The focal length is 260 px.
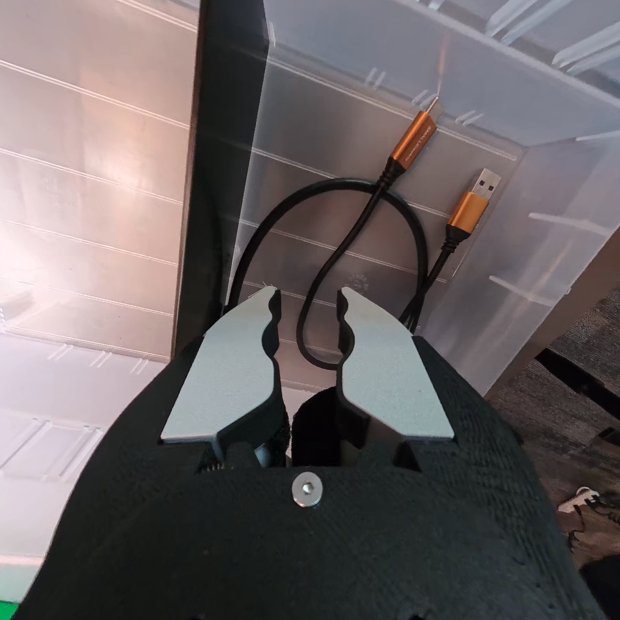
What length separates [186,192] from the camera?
0.07 m

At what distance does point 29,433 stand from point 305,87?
209mm

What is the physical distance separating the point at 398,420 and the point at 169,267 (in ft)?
0.48

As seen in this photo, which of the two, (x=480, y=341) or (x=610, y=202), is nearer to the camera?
(x=610, y=202)

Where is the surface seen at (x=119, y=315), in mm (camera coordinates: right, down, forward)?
(-121, 3, 165)

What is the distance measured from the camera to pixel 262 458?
0.07 m

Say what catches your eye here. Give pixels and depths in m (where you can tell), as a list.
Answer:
- wider USB-A plug [470,209]: 0.135 m
- black USB cable [335,261]
- slim USB-C plug [413,140]: 0.118 m
- clear plastic bin [369,140]

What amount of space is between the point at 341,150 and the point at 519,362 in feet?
0.65

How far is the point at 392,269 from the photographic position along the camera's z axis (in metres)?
0.16

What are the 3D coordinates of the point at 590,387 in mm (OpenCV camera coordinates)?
(424, 118, 394)

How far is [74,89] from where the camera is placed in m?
0.11

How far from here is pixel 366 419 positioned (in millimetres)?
67

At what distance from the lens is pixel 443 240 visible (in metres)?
0.15

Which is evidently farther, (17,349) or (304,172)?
(17,349)

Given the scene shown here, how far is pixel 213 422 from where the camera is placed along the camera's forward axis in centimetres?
6.5

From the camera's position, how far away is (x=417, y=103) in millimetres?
120

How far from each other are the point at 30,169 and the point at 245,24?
13.0 centimetres

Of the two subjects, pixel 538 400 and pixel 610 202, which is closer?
pixel 610 202
